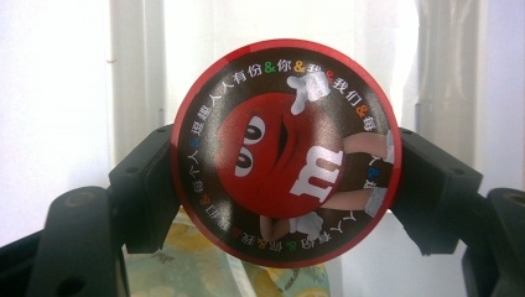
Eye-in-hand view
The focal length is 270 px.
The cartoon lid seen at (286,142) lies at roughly 8.0 centimeters from the camera.
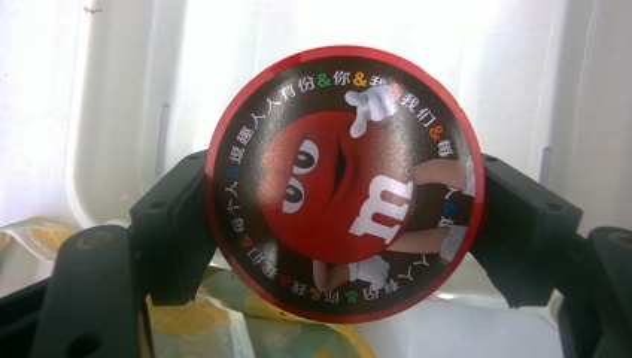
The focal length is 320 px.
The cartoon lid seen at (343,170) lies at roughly 7.7 centimeters from the camera.
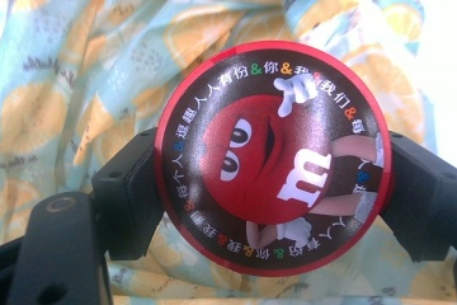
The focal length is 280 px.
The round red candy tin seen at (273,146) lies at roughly 8.1 centimeters from the camera.
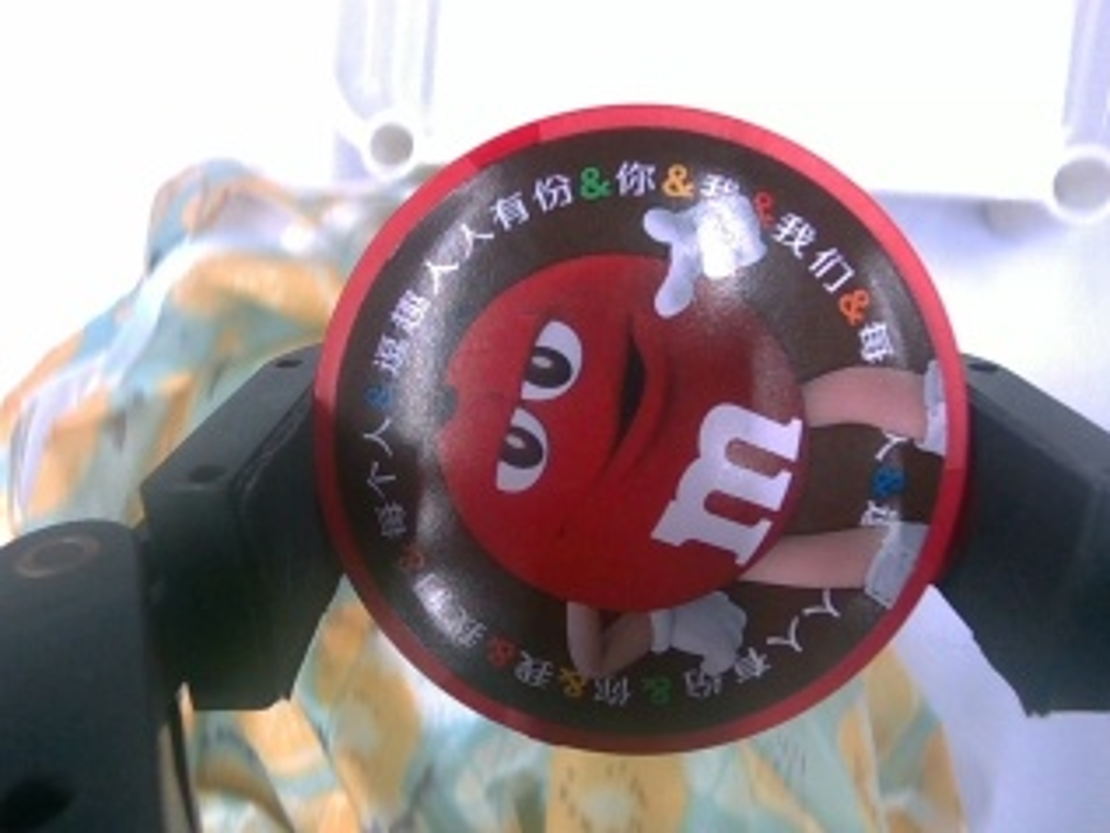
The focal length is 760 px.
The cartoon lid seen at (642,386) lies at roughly 8.0 centimeters from the camera.
